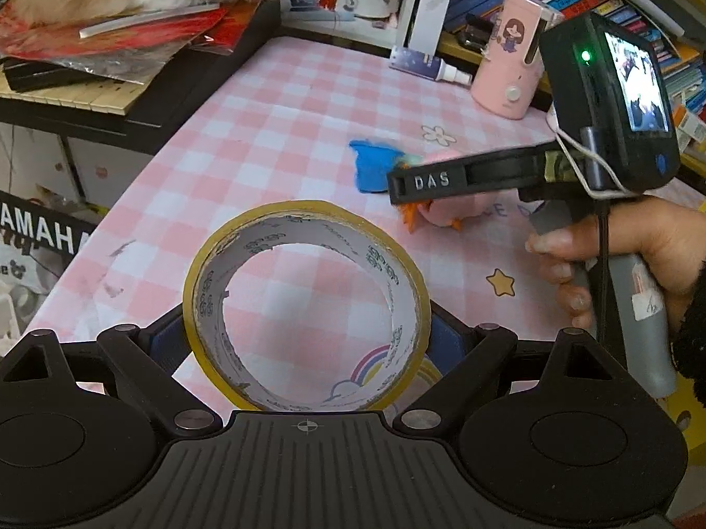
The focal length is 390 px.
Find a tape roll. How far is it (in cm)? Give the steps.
Location: (314, 223)
Opposite edges: (182, 306), (430, 306)
Size in pixels = 430 − 182 = 248 px
Physical size ≈ 8.1 cm
Distance from the camera = focal length × physical size / size in pixels = 390 × 8.1 / 248 = 12.7 cm
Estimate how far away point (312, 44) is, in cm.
53.6
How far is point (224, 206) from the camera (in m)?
0.286
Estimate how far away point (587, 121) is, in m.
0.138
